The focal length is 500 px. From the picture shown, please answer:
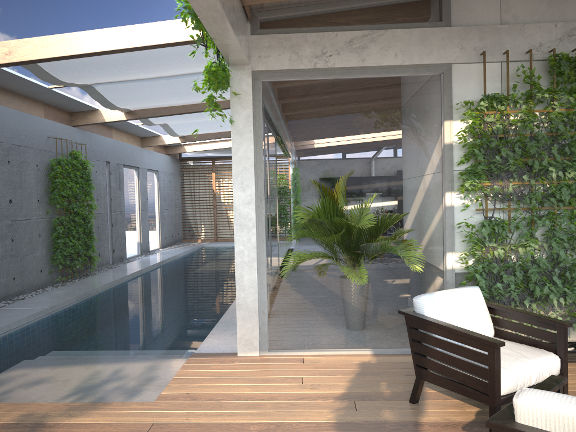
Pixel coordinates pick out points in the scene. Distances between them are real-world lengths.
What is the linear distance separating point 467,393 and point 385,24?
3.19 meters

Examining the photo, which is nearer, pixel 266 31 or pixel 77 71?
pixel 266 31

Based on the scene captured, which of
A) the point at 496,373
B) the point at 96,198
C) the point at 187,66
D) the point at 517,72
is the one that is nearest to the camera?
the point at 496,373

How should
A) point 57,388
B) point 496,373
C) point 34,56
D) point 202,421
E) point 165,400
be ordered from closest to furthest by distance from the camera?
1. point 496,373
2. point 202,421
3. point 165,400
4. point 57,388
5. point 34,56

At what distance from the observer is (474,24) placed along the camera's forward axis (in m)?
4.51

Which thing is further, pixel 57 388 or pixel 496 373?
pixel 57 388

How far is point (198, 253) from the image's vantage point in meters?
14.8

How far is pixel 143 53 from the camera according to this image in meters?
6.64

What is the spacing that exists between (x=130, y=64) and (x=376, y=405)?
220 inches

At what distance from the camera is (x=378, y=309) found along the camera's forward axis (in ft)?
15.3

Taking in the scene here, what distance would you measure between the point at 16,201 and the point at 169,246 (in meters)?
8.59

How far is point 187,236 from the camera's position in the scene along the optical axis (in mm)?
19081

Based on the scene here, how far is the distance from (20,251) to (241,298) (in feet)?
17.5

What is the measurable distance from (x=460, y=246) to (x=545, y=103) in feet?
4.91

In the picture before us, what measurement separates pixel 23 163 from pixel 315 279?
6148mm

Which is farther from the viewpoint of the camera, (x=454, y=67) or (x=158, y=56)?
(x=158, y=56)

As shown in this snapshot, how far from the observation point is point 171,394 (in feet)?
12.5

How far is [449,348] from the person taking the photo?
3.21 metres

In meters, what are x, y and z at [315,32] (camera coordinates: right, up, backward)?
(0.25, 1.67, -4.55)

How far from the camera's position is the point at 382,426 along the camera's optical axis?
3.17 meters

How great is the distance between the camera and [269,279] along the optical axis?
471cm

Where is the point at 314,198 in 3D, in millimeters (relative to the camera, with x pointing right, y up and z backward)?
(250, 165, -4658)

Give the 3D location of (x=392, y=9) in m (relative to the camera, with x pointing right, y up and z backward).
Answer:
(0.96, 1.89, -4.57)
